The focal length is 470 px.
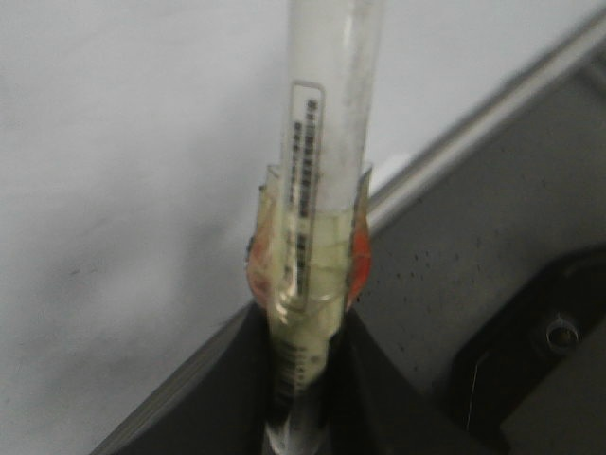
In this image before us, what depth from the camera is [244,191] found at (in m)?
0.180

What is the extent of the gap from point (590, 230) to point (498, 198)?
0.188m

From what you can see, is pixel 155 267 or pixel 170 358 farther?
pixel 170 358

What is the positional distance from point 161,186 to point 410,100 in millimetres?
106

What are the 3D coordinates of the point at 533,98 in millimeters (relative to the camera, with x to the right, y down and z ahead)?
(106, -51, 218)

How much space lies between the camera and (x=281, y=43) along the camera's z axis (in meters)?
0.157

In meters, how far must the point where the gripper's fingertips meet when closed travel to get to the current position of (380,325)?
0.939

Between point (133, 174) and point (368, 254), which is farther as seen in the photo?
point (133, 174)

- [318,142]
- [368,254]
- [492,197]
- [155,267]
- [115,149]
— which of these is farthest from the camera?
[492,197]

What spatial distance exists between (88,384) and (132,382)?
0.018m

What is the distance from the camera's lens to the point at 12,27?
0.124 m

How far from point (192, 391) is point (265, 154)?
0.368 feet

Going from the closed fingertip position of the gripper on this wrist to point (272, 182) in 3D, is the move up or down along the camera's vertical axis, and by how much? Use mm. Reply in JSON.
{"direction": "up", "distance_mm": 38}

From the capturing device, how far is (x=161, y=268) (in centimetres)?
18.1

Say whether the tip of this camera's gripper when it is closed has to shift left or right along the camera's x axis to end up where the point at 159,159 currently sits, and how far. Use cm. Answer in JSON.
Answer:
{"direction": "left", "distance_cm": 4.9}

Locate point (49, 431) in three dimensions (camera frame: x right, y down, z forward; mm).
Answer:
(-106, 93, 197)

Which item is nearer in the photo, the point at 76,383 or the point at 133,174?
the point at 133,174

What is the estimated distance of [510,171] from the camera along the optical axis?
101.5cm

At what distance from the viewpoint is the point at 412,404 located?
0.245 feet

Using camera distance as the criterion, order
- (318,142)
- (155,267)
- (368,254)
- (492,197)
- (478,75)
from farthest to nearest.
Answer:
(492,197) → (478,75) → (155,267) → (368,254) → (318,142)

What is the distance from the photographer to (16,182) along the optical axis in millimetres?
143

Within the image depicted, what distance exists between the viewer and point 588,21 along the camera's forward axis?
214mm

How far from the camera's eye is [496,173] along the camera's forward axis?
1.019 metres

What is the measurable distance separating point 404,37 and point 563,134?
38.68 inches

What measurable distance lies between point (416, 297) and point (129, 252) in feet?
2.983

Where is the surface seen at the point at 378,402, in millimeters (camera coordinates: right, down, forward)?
(12, 31, 75)

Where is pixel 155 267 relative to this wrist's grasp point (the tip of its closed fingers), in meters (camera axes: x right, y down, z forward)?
(-0.056, -0.010, 0.064)
